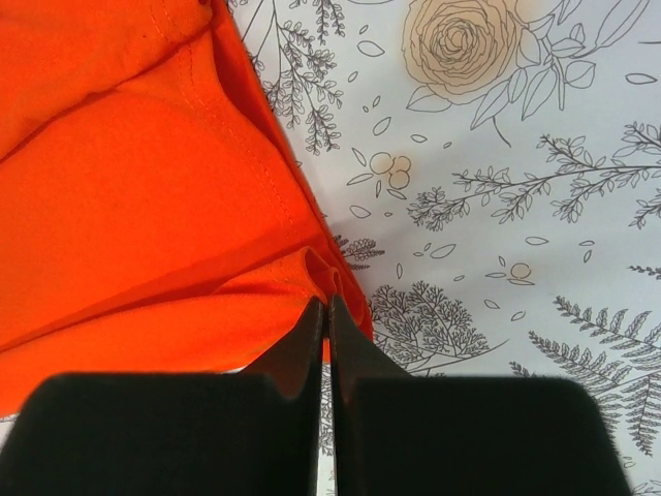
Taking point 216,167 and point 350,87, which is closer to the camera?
point 350,87

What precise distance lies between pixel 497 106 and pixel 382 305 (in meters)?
0.095

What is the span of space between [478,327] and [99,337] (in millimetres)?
207

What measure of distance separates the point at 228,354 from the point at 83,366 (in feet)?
0.357

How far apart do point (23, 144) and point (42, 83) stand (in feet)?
0.149

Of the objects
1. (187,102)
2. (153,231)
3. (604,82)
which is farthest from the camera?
(153,231)

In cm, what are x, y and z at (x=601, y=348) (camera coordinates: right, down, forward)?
(11.4, 4.1, 17.0)

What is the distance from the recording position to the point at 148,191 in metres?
0.194

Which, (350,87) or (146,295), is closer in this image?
(350,87)

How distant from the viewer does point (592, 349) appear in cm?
17.1

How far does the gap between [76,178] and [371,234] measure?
5.93 inches

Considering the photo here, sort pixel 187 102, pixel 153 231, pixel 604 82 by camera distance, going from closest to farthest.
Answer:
pixel 604 82 → pixel 187 102 → pixel 153 231

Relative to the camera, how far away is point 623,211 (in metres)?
0.147

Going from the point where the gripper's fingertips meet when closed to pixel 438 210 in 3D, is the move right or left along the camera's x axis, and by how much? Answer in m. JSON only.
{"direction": "right", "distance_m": 0.045}

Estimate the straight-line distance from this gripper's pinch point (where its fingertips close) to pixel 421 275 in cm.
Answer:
5.1

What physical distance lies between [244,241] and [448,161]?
0.097 meters

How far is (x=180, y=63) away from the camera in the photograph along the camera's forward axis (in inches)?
6.20

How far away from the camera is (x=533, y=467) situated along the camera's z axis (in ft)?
0.097

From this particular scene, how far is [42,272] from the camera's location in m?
0.237

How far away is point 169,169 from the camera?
0.610ft

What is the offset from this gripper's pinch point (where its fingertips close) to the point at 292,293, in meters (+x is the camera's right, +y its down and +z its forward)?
(-0.015, -0.001, 0.029)

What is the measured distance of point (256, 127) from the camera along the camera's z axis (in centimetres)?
16.3

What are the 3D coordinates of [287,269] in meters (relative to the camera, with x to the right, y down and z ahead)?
(-0.018, 0.007, 0.171)

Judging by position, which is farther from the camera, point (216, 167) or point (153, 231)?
point (153, 231)

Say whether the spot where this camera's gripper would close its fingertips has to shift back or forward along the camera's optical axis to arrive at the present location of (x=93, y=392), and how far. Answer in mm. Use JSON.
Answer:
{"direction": "back", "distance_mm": 116}

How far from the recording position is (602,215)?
0.149m

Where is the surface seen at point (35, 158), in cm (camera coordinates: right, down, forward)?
(-15.0, -4.8, 20.4)
